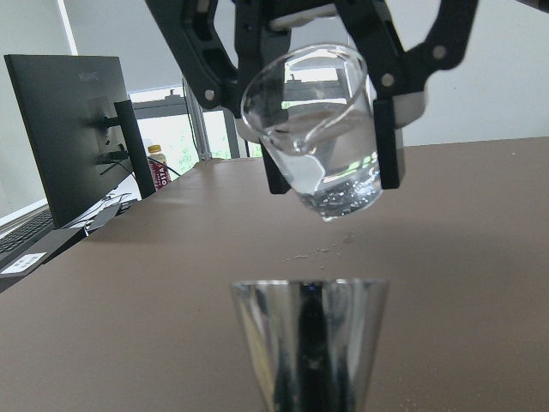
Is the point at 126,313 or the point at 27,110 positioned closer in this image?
the point at 126,313

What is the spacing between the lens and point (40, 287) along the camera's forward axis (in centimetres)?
60.9

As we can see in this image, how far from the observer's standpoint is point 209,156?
4.256 ft

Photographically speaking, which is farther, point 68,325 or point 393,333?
point 68,325

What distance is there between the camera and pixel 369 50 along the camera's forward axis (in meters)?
0.149

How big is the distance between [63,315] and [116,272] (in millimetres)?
110

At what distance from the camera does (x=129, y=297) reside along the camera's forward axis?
546 mm

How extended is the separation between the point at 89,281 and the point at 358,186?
55.0 centimetres

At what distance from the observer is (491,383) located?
333 mm

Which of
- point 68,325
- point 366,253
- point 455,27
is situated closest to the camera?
point 455,27

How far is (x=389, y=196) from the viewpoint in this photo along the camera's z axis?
76.9 cm

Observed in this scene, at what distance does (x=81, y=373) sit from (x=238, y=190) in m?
0.577

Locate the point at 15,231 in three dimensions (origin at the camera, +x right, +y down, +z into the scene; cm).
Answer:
(-73.2, 6.5, 112.3)

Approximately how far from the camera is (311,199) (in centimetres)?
17.9

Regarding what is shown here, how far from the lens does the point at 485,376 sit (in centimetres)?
34.1

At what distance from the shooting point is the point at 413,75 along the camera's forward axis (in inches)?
5.87

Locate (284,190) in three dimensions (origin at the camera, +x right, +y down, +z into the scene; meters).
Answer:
(0.005, -0.010, 0.212)

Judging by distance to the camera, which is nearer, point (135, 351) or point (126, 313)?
point (135, 351)

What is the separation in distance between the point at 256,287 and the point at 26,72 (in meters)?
0.773

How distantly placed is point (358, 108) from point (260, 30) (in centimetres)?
5.2

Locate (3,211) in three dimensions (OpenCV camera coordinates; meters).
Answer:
(-1.380, 0.017, 2.022)

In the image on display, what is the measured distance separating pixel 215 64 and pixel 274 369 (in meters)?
0.133

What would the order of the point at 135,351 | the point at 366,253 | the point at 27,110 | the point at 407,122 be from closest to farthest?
the point at 407,122, the point at 135,351, the point at 366,253, the point at 27,110
